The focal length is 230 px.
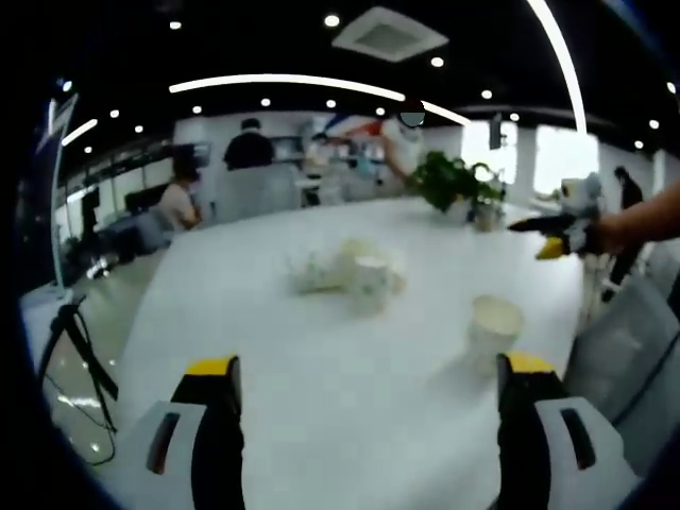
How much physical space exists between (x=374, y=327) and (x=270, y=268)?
1.009ft

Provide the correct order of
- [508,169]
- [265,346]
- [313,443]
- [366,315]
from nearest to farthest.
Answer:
[313,443] → [265,346] → [366,315] → [508,169]

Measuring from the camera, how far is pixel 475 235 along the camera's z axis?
758 mm

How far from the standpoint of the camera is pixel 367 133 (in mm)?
5264

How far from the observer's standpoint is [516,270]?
48.8 centimetres

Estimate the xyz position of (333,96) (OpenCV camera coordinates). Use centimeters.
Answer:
(-70.4, -394.6, 434.6)

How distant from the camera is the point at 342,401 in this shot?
0.21 m

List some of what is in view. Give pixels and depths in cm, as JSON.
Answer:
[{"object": "single paper cup", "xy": [494, 324], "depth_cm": 19.9}, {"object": "potted plant", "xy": [452, 183], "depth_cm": 76.1}, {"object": "large white table", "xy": [319, 372], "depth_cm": 24.3}]

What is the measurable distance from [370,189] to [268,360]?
10.350 ft

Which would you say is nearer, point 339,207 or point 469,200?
point 469,200

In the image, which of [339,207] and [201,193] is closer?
[339,207]

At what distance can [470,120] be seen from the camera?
4.63 m

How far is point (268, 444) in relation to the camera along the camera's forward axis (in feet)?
0.48

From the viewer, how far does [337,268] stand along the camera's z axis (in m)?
0.39

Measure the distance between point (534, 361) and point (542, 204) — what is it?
3606 millimetres

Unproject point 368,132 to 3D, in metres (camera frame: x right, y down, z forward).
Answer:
(0.149, -3.379, 5.271)

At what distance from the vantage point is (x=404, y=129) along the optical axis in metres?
1.46

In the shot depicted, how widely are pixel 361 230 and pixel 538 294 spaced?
588mm
